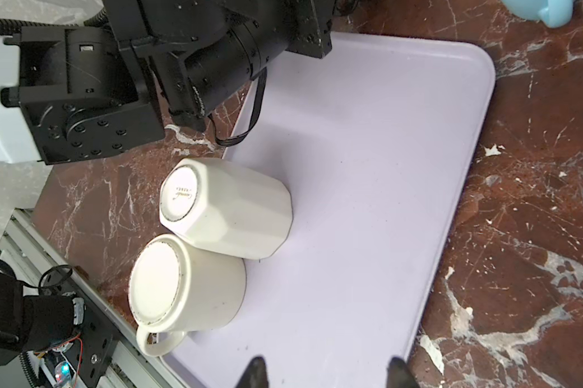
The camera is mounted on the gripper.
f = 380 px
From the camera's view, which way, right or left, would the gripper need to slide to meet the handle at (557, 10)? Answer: right
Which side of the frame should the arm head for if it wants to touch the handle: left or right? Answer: right
